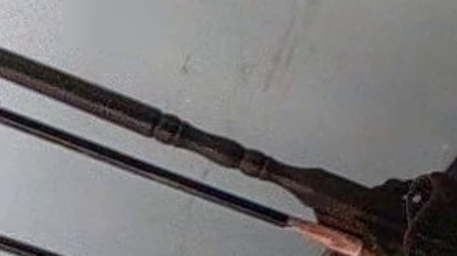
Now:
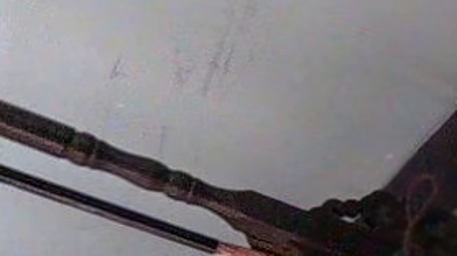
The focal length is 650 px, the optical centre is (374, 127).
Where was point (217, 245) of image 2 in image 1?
[288, 219]
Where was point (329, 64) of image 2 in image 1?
[387, 57]
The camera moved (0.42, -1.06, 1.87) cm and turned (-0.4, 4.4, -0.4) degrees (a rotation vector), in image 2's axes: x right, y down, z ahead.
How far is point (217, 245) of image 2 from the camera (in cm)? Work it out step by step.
In image 1: (288, 219)
Lens distortion: small
Corrected for the turn = (288, 219) rotated by (0.4, -4.4, 0.4) degrees = (236, 215)
Parallax in y = 215 - 245 = -30 px
Pixels from centre = 215 - 127 = 88 px
Depth = (focal length × move down - pixels from centre × move ahead) / parallax = (650 × (-1.06) - 88 × 1.87) / (-30) = (-689 - 164.56) / (-30) = -853.56 / (-30) = 28.5 cm
